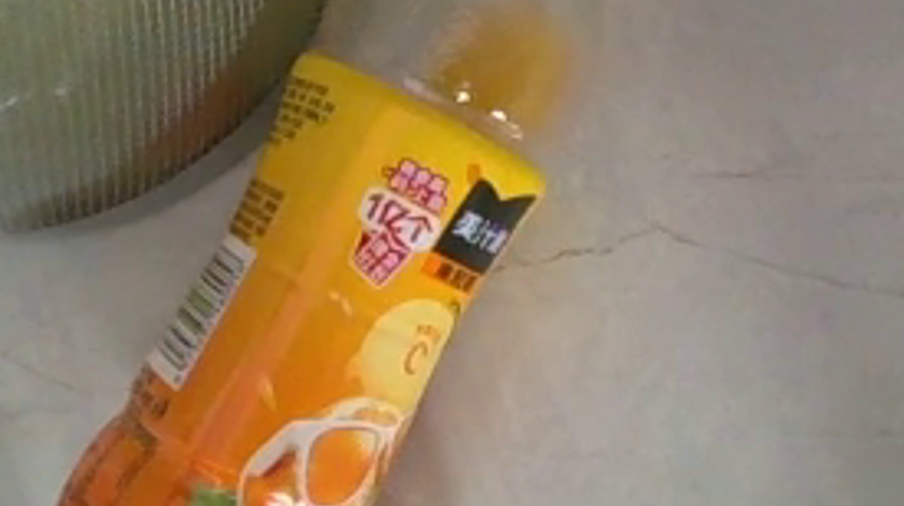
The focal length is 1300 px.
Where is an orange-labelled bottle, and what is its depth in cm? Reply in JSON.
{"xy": [323, 376], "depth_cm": 26.7}
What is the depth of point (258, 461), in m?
0.26
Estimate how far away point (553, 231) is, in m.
0.32
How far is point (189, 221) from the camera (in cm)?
34.5
